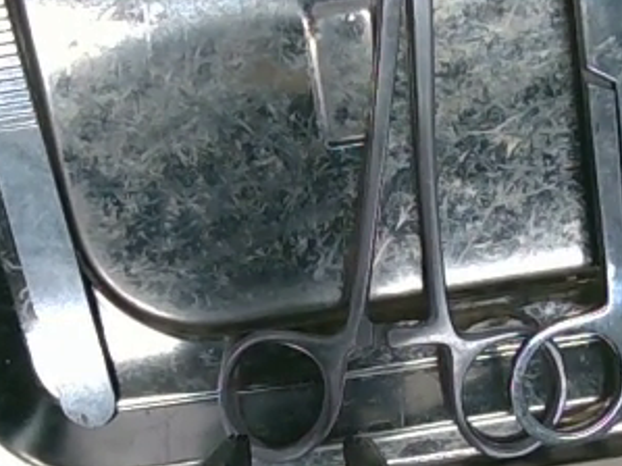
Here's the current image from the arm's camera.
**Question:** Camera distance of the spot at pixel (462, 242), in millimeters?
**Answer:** Roughly 158 millimetres.

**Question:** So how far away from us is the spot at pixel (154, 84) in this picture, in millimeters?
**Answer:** Roughly 149 millimetres.

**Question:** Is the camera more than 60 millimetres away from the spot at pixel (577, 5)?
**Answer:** Yep.

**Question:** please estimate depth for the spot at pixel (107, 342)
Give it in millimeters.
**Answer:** Roughly 162 millimetres.

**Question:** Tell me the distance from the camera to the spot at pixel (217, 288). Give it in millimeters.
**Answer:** Roughly 159 millimetres.

